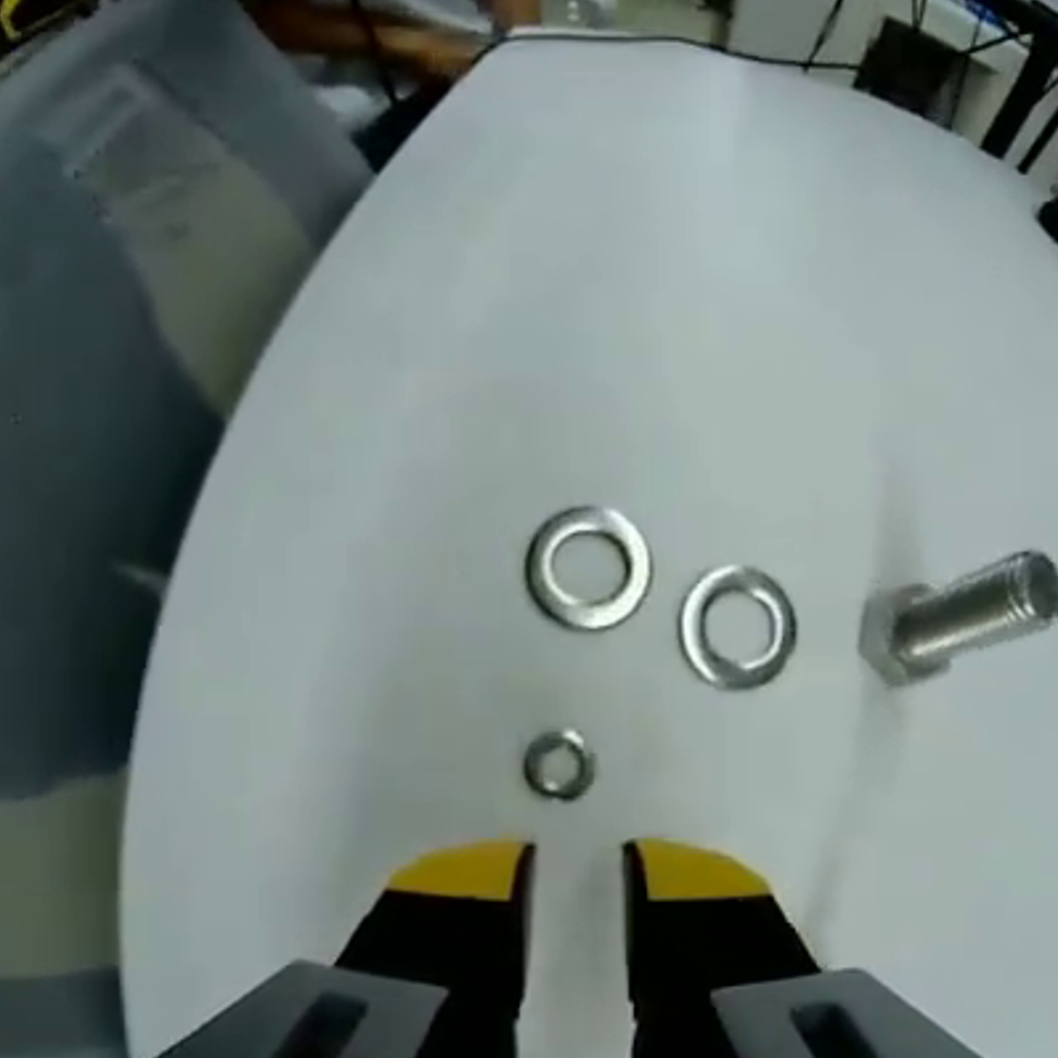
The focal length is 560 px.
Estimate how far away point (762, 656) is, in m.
0.15
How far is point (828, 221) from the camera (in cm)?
20.0
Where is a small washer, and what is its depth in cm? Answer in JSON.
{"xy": [558, 764], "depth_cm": 14.6}
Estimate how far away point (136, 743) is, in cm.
14.5
